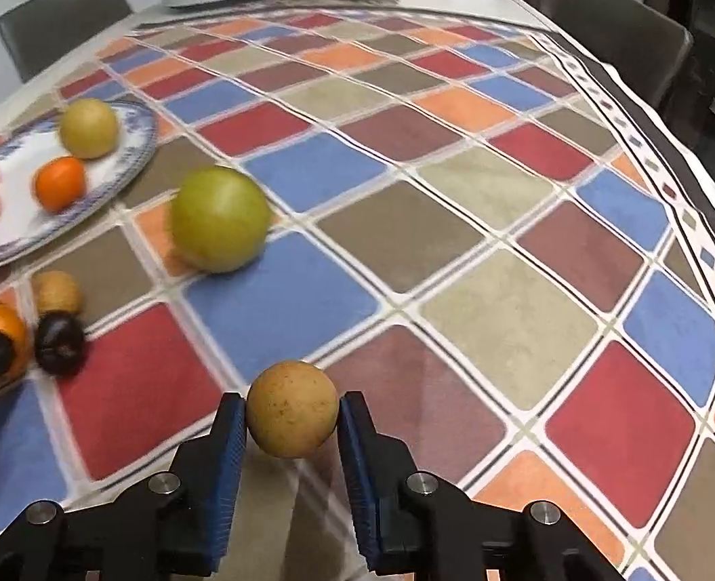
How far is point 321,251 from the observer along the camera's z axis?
0.671 feet

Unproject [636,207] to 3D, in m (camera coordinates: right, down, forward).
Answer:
(0.200, -0.057, 0.245)

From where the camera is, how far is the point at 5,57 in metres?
0.720

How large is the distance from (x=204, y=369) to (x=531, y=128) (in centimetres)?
29.6

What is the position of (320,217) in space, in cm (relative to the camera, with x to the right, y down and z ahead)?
(-1.9, -3.9, 22.0)

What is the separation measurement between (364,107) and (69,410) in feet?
0.938

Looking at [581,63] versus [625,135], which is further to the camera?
[581,63]

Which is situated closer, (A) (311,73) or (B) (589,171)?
(B) (589,171)

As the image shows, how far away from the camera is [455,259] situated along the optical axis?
203 mm

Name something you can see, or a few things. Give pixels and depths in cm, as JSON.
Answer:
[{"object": "brown fruit", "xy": [293, 417], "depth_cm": 10.4}]

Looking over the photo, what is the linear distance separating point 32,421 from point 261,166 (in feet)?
0.646

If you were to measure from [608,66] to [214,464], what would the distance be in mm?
629

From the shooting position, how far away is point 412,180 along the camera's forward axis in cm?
24.4

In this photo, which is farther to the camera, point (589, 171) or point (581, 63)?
point (581, 63)

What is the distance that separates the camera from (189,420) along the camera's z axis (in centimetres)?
14.6

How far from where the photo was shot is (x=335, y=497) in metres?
0.131

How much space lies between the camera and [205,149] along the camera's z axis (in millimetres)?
267

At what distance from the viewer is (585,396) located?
0.517 feet
